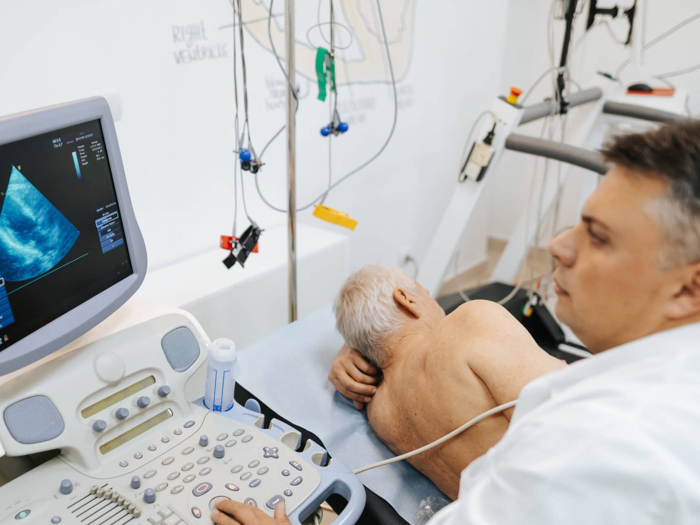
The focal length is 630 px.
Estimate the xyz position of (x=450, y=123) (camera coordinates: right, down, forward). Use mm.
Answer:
(471, -657, 3081)

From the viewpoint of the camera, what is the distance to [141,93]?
1.70m

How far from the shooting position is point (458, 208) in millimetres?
2245

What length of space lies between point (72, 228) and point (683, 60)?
3.05 meters

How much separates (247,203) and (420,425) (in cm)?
108

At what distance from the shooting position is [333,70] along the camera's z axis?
6.15ft

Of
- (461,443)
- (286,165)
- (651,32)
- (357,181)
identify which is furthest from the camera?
(651,32)

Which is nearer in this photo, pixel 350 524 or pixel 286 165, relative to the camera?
pixel 350 524

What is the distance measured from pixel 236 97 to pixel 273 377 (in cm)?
90

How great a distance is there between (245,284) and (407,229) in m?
1.42

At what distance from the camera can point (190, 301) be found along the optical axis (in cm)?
161

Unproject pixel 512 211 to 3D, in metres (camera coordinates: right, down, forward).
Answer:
(0.95, -0.30, 3.83)

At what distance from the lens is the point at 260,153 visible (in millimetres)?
2086

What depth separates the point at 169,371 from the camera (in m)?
1.11

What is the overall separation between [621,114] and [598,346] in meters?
2.08

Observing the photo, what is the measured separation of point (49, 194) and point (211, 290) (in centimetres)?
78

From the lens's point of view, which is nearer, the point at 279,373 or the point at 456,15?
the point at 279,373

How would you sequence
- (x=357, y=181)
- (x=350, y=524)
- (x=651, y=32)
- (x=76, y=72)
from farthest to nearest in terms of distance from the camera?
(x=651, y=32) → (x=357, y=181) → (x=76, y=72) → (x=350, y=524)

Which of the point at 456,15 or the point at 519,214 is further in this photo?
the point at 519,214

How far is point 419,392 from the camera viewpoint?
1327 mm

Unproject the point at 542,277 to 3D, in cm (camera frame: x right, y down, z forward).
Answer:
(83, 7, 281)

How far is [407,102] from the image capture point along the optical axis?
108 inches

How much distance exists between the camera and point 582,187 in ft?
8.78
